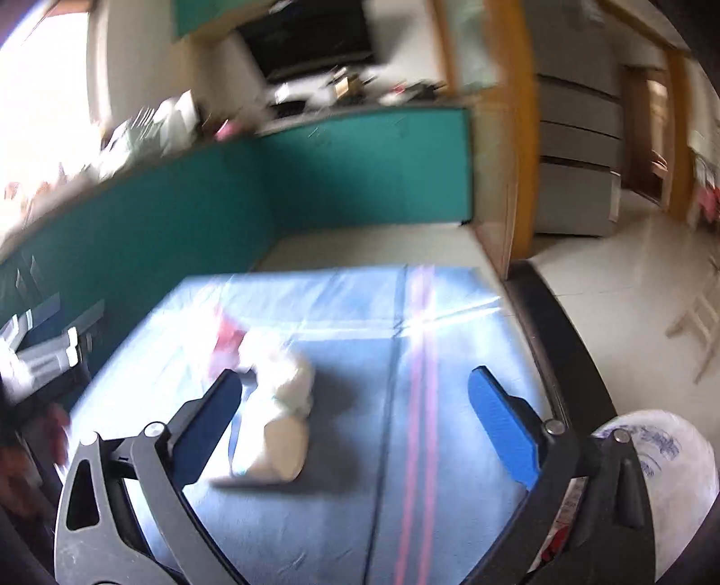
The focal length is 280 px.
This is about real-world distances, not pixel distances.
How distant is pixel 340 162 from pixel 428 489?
161.3 centimetres

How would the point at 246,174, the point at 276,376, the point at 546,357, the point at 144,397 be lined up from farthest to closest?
the point at 246,174
the point at 546,357
the point at 144,397
the point at 276,376

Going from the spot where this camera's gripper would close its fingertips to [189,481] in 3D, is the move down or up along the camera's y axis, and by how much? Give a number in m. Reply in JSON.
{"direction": "down", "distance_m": 0.019}

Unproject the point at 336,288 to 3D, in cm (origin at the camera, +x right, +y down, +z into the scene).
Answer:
(-2.5, -0.4, 34.9)

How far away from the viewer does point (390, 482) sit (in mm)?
151

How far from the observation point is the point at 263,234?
5.248 ft

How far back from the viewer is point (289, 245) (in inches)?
66.74

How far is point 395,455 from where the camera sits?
0.167 m

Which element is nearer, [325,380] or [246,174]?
[325,380]

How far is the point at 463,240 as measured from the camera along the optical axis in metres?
1.478

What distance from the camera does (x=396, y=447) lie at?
172mm

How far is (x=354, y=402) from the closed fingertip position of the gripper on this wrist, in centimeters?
9.6

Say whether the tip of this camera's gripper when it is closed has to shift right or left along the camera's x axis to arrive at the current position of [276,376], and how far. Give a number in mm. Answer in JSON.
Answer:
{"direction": "left", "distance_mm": 60}

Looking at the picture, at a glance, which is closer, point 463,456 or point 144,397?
point 463,456

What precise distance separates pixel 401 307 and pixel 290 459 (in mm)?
193

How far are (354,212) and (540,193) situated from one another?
113.9cm

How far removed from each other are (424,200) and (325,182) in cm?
60.3

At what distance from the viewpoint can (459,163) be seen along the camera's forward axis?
1403mm

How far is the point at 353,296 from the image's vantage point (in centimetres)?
33.1

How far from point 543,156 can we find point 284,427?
5.517 ft

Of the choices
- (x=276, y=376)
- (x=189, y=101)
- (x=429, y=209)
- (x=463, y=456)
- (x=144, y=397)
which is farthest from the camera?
(x=429, y=209)

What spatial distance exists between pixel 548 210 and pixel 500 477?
5.475 feet

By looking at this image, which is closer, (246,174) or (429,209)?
(246,174)

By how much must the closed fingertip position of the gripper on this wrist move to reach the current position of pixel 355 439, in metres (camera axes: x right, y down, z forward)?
(-0.002, 0.072, 0.053)

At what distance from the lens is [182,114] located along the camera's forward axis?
0.876 metres

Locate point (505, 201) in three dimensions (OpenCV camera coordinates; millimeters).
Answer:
(621, -376, 991)

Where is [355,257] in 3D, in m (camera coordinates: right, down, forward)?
(-0.007, -0.181, 1.463)
